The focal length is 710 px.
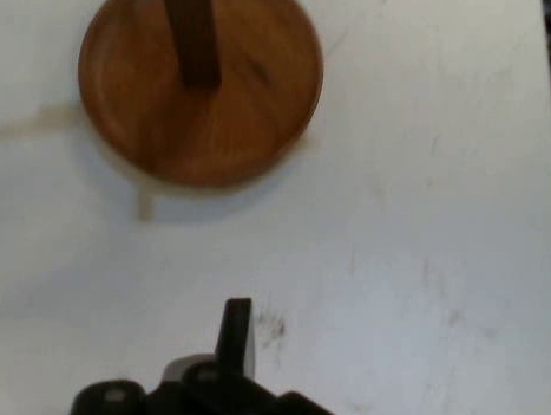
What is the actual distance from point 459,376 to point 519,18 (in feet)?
0.738

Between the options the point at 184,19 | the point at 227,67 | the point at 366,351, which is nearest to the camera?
the point at 184,19

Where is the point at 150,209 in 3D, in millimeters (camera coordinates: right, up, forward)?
(-73, -1, 419)

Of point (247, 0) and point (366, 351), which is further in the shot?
point (247, 0)

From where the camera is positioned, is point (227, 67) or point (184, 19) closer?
point (184, 19)

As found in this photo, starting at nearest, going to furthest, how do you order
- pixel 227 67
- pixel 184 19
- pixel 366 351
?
1. pixel 184 19
2. pixel 366 351
3. pixel 227 67

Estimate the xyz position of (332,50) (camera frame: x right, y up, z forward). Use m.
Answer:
(0.035, 0.099, 0.446)

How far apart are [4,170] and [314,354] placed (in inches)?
8.37

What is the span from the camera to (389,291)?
40.2 cm

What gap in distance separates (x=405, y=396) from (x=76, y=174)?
228mm

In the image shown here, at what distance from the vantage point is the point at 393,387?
38.7 cm

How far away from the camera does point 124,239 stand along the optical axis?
41.5 cm

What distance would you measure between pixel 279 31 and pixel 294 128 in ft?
0.211

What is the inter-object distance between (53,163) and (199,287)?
0.117 meters

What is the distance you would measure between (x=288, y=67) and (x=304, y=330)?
0.157m

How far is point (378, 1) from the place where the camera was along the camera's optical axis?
1.489 ft

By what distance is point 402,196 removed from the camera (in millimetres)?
418

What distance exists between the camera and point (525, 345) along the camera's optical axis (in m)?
0.392

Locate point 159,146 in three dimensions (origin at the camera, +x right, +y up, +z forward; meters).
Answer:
(-0.068, 0.036, 0.417)

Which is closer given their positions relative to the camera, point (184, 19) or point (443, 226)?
point (184, 19)

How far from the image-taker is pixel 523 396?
38.5cm

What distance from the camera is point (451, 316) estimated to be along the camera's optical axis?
1.304 feet

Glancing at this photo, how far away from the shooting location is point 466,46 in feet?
1.456
